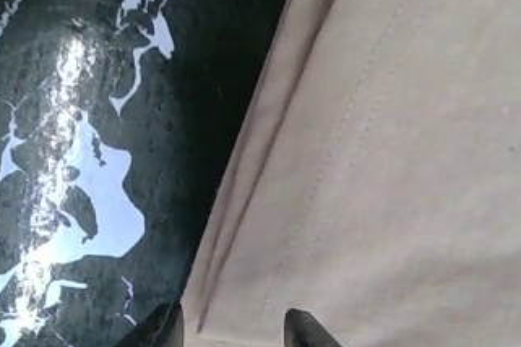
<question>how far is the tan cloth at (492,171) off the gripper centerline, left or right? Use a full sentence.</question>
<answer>The arm's lateral step to align the jaws with the tan cloth at (492,171) is 0.068 metres right.</answer>
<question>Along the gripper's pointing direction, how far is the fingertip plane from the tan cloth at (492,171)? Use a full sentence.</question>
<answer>Moving straight along its axis, the tool tip reaches the level of the tan cloth at (492,171) after 0.040 metres.</answer>
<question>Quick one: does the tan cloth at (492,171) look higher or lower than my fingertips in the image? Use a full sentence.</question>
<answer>In the image, the tan cloth at (492,171) appears higher than the fingertips.</answer>
